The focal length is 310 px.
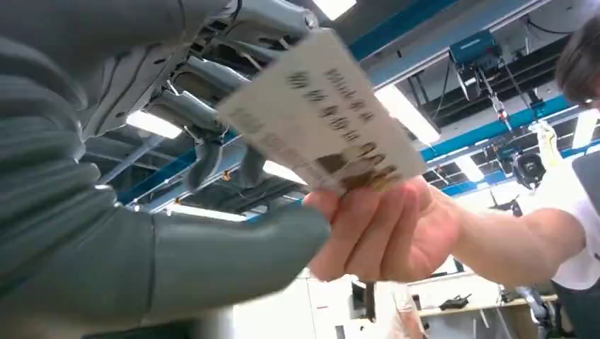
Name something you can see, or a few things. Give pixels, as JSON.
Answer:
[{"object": "printed card", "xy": [321, 116]}]

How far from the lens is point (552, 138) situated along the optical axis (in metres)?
1.554
